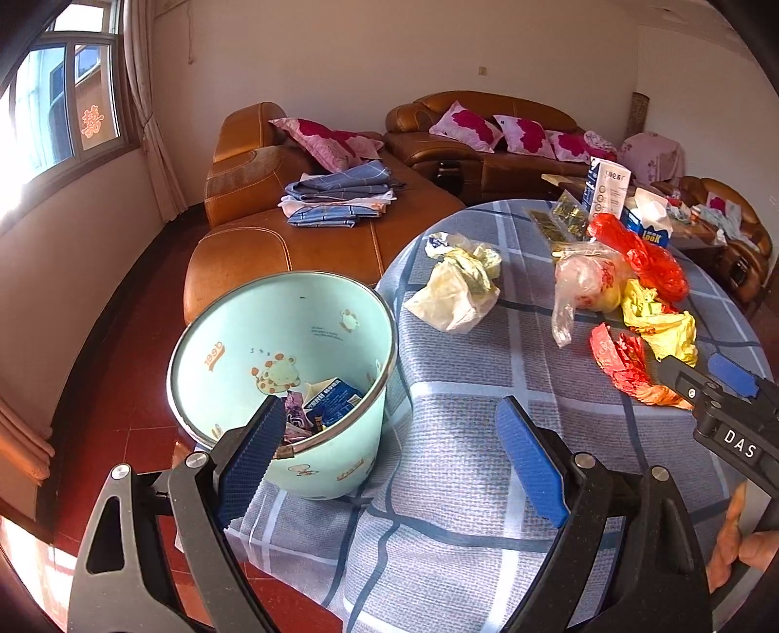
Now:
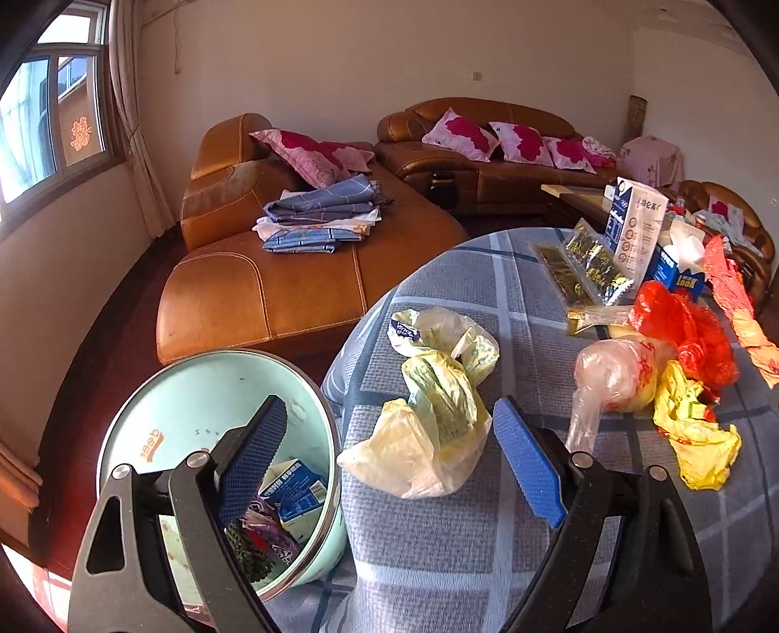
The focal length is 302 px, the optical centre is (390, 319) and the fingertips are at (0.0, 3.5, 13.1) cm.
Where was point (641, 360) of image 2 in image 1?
[603, 268]
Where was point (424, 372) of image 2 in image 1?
[454, 263]
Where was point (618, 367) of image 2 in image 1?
[585, 269]
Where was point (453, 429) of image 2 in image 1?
[476, 291]
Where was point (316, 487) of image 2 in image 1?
[354, 399]
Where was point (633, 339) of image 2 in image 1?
[597, 258]
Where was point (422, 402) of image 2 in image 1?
[455, 273]
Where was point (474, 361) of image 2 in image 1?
[485, 263]
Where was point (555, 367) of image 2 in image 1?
[543, 282]
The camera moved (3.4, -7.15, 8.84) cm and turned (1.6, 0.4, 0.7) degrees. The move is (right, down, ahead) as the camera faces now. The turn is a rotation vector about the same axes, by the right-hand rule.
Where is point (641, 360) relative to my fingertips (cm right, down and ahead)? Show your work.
In image 1: (603, 268)
Lens distortion: too large to triangulate
Depth ≈ 14.5 cm
Right of the camera ≈ 16.6 cm
Down from the camera ≈ 2.7 cm
From the fingertips = (right, down, depth) - fingertips = (16.6, 2.7, 14.5) - (0.0, 3.5, 13.1) = (16.6, -0.8, 1.4) cm
Is that point where the fingertips would close? no
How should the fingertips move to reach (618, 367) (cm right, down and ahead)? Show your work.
In image 1: (585, 269)
Lens distortion: too large to triangulate
Depth ≈ 14.6 cm
Right of the camera ≈ 14.2 cm
Down from the camera ≈ 3.0 cm
From the fingertips = (right, down, depth) - fingertips = (14.2, 3.0, 14.6) - (0.0, 3.5, 13.1) = (14.2, -0.5, 1.5) cm
Is that point where the fingertips would close? no
